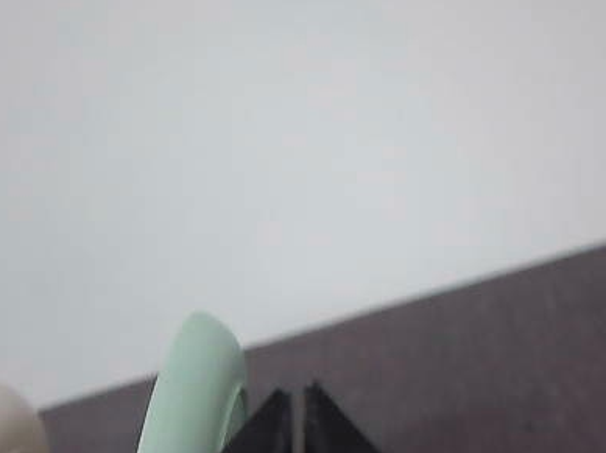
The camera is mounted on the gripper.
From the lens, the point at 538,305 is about 65.6cm away.
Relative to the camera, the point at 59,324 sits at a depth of 80.9cm.
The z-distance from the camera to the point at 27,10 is 71.7cm.
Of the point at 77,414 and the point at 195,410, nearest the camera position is the point at 195,410.
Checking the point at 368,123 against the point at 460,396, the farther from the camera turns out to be the point at 368,123.
